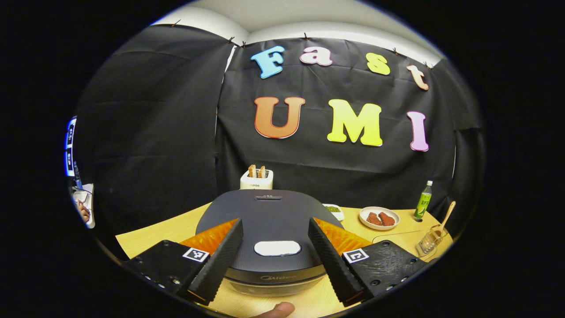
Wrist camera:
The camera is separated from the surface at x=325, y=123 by 74 cm.
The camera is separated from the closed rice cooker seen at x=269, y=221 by 18 cm.
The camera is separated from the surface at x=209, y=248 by 7 cm.
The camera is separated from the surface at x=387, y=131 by 65 cm.
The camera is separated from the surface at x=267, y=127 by 80 cm.
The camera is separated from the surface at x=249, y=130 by 82 cm.
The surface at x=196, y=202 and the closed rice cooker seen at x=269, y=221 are 86 cm apart.
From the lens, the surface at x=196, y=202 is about 79 cm away.
